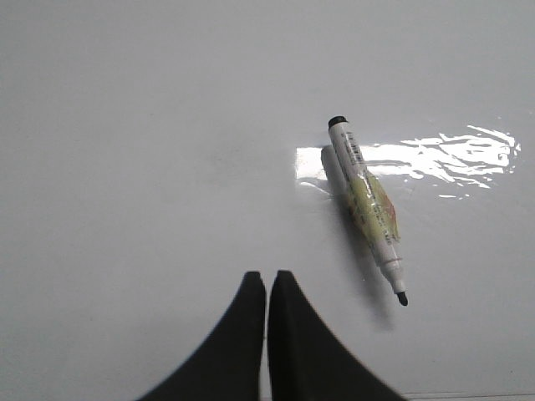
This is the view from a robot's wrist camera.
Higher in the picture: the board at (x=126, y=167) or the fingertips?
The board at (x=126, y=167).
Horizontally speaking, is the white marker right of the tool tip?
Yep.
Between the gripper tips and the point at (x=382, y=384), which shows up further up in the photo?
The gripper tips.
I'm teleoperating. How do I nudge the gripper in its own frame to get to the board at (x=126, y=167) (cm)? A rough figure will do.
Left: 10 cm, then down: 2 cm, then forward: 19 cm.
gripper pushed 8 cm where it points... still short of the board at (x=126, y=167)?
Yep.
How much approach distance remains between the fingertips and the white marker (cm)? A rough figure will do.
14 cm.
